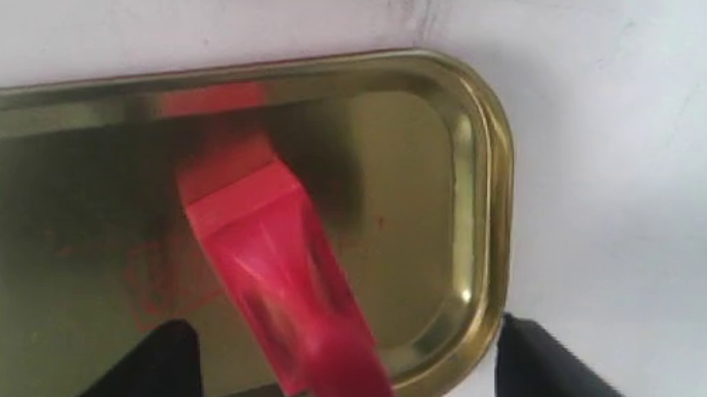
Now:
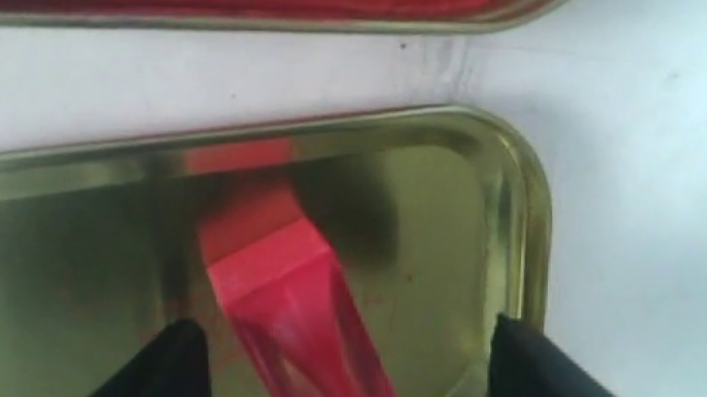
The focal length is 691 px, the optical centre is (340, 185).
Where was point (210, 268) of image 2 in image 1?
[188, 208]
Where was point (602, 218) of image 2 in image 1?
[564, 163]
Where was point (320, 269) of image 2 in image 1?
[292, 205]
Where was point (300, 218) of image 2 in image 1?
[273, 161]
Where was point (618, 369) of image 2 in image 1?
[584, 310]
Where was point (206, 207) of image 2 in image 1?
[183, 149]
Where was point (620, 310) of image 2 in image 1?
[584, 252]
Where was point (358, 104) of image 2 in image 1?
[327, 50]
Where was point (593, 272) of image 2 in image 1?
[557, 215]
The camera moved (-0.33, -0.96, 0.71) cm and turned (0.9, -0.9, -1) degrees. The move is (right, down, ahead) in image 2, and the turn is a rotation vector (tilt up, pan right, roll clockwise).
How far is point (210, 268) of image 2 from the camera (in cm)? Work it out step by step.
Match in image 1: (188, 208)
Lens distortion: small
With the camera's turn undone = (188, 208) rotated by (-0.9, 0.9, 1) degrees = (199, 216)
Shift in y = 216 − 268 = -52 px
Pixels from centre = 216 − 185 = 31 px
Depth = (focal length × move down − pixels from centre × move ahead) / shift = (691 × (-0.96) − 31 × 0.71) / (-52) = (-663.36 − 22.01) / (-52) = -685.37 / (-52) = 13.2 cm
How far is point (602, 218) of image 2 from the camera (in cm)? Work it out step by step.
Match in image 1: (564, 163)
Lens distortion: small
With the camera's turn undone = (564, 163) rotated by (-0.9, 0.9, 1) degrees = (576, 178)
Shift in y = 178 − 218 = -40 px
Pixels from centre = 178 − 185 = -7 px
Depth = (focal length × move down − pixels from centre × move ahead) / shift = (691 × (-0.96) − (-7) × 0.71) / (-40) = (-663.36 − (-4.97)) / (-40) = -658.39 / (-40) = 16.5 cm
